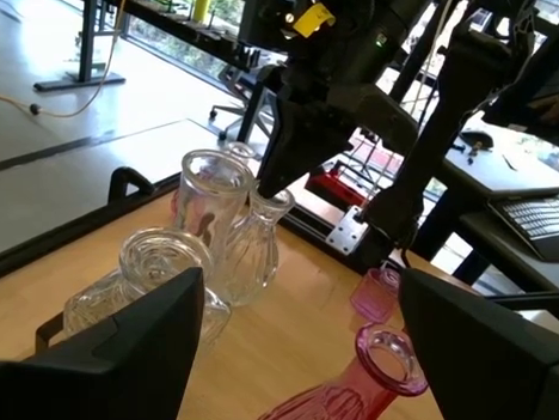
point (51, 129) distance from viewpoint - 211.9 centimeters
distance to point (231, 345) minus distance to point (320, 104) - 19.8 centimeters
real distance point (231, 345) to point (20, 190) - 163.3 centimeters
